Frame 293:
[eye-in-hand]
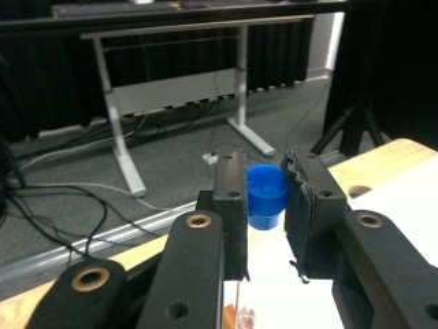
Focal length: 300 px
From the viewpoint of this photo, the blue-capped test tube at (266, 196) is 0.3 feet away.
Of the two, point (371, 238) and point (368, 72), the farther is point (368, 72).
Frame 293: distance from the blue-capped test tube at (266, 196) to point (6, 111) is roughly 6.6 feet
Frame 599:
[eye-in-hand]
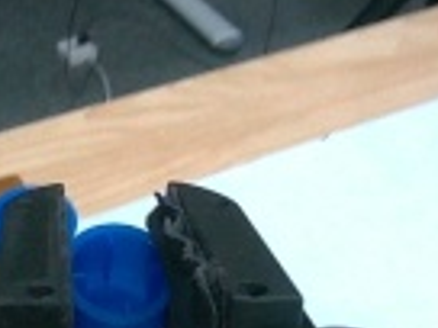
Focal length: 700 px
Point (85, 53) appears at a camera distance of 5.0 feet.
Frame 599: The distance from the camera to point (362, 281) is 1.0 feet.
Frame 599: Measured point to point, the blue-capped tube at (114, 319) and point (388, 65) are 1.3 feet apart.
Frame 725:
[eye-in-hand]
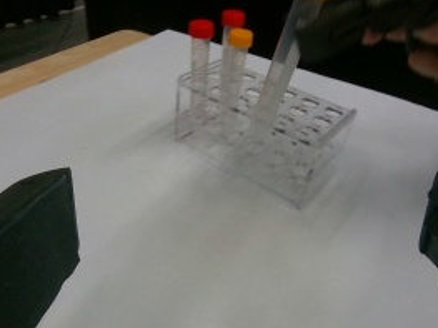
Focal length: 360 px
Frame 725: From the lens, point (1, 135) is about 1.2 feet away.
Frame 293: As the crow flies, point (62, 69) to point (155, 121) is 2.0 feet.
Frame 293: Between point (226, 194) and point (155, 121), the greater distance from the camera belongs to point (155, 121).
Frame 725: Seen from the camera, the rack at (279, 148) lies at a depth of 1.1 feet.
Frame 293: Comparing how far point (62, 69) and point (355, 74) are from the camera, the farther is point (62, 69).
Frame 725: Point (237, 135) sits 1.1 feet from the camera.
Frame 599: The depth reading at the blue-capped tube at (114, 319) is 0.3 feet.
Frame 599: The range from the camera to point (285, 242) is 1.0 feet.
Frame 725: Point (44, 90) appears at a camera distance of 1.5 feet.
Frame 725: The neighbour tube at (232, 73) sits 1.2 feet from the camera.
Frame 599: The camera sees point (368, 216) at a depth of 1.1 feet.
